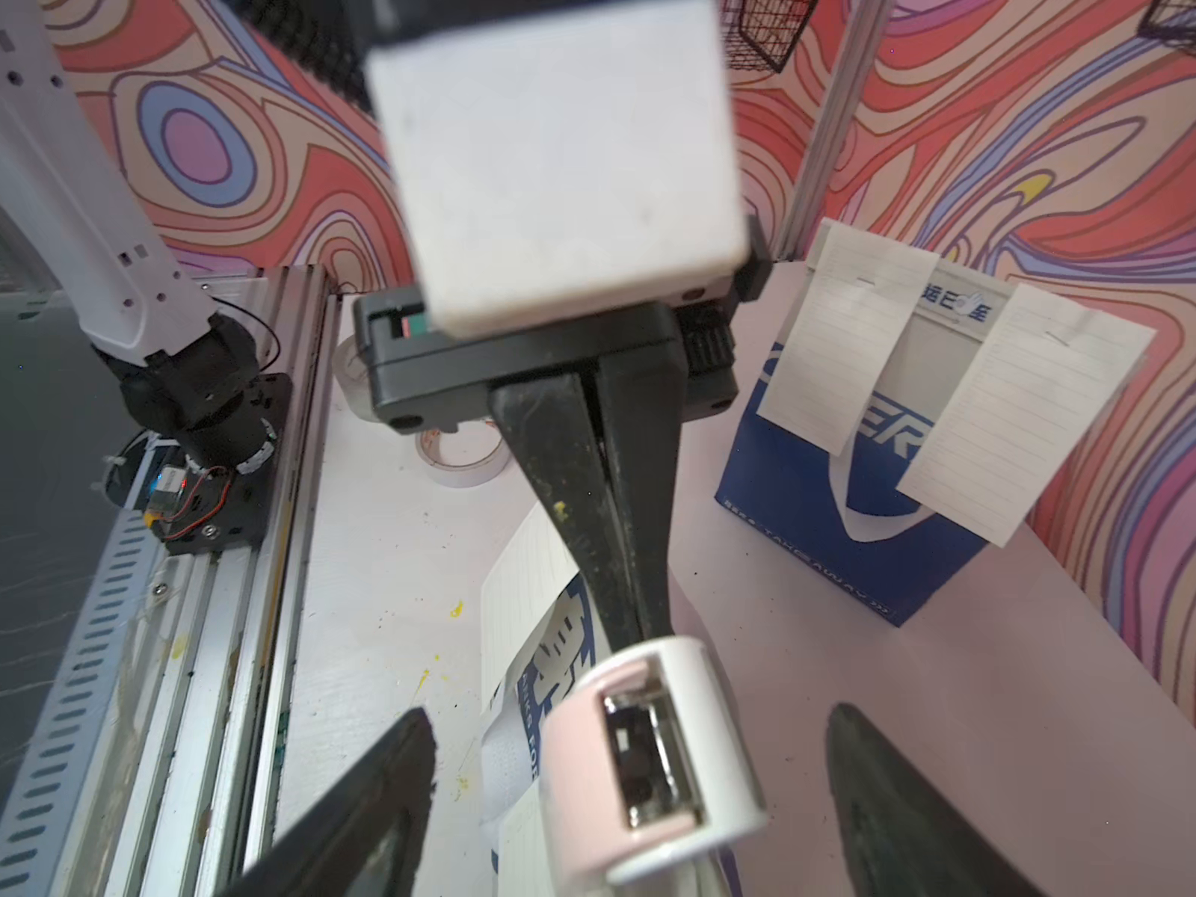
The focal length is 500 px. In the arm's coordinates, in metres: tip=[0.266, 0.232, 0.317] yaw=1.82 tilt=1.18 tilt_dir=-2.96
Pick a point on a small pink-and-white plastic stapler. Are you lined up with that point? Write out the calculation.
Small pink-and-white plastic stapler: at (649, 760)
Going straight down, the gripper lands at: (638, 734)
Error right in the image: about 0.001 m
Error up in the image: about -0.005 m
Image right, in the arm's axes = (cos(yaw), sin(yaw)) = (cos(1.82), sin(1.82)) = (-0.247, 0.969)
Image up, in the arm's axes = (-sin(yaw), cos(yaw)) = (-0.969, -0.247)
Move = error right * image right + error up * image up = 0.001 * (-0.247, 0.969) + (-0.005) * (-0.969, -0.247) = (0.005, 0.002) m
Goal = tip + move = (0.266, 0.232) + (0.005, 0.002) = (0.271, 0.234) m
Distance to move = sqrt(0.005^2 + 0.002^2) = 0.005 m
Lined up (within 0.02 m)? 0.005 < 0.02, so yes
